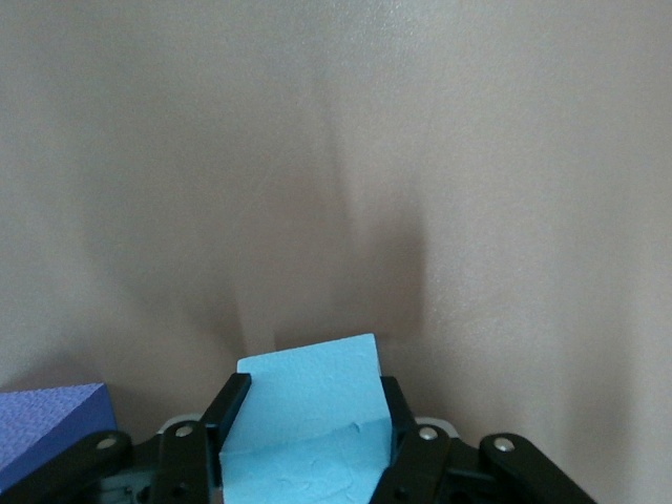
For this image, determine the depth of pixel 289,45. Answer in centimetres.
15.6 cm
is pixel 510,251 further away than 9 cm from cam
Yes
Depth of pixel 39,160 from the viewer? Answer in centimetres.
17.0 cm
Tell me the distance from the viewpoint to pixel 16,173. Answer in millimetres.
171 mm
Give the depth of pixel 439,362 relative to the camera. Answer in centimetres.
18.2 cm
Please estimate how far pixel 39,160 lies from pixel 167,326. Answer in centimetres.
8.8 cm
